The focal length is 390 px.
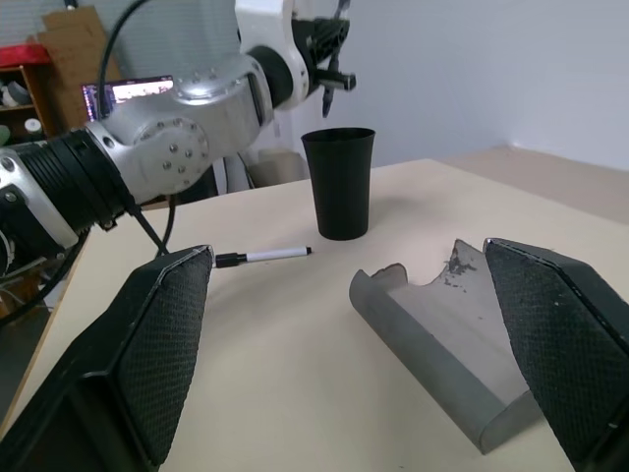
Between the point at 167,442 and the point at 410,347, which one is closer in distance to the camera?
the point at 167,442

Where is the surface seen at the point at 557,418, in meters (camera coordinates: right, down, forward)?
(0.046, 0.034, 0.072)

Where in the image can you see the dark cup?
[339, 183]

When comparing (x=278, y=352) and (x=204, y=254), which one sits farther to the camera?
(x=278, y=352)

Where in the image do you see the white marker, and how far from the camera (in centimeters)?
[263, 256], 42.0 centimeters

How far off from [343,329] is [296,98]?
189 millimetres

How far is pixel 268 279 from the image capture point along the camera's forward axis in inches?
14.89

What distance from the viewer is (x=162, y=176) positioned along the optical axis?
252 mm

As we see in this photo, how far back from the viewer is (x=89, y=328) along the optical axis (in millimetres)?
62

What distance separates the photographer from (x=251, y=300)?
0.347m

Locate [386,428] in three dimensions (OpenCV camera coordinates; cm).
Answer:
(4.3, 11.0, 21.9)

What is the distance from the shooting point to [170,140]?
24.5 cm

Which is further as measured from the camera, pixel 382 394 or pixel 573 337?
pixel 382 394

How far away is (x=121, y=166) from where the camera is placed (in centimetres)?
23.3

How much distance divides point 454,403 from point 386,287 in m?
0.129

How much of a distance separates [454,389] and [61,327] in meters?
0.329

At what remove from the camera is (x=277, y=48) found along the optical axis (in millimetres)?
293

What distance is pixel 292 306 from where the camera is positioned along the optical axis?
0.335 metres

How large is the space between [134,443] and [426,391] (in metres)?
0.215
